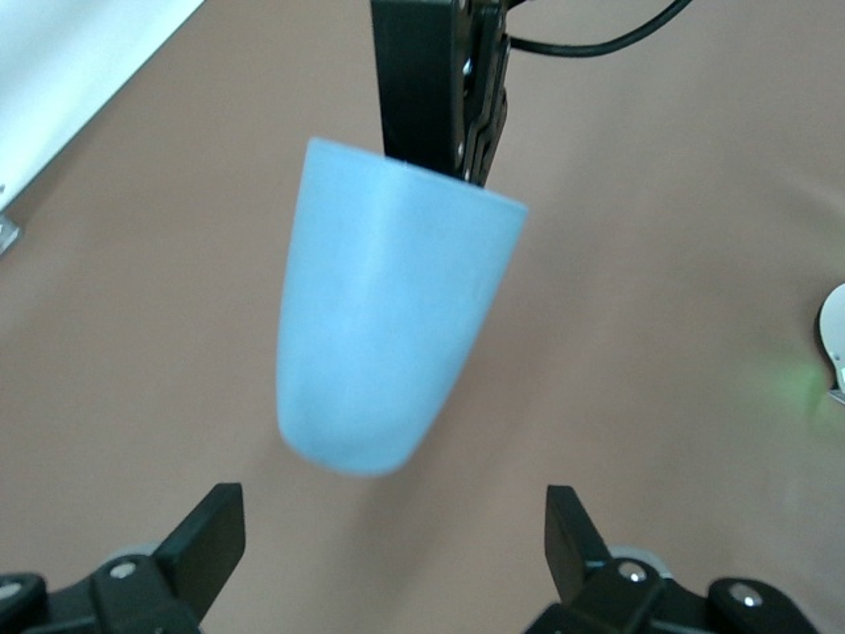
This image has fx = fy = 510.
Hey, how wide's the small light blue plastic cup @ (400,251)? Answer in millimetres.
82mm
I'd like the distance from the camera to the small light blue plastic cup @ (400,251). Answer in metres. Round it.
The camera is 0.19m from the small light blue plastic cup @ (400,251).
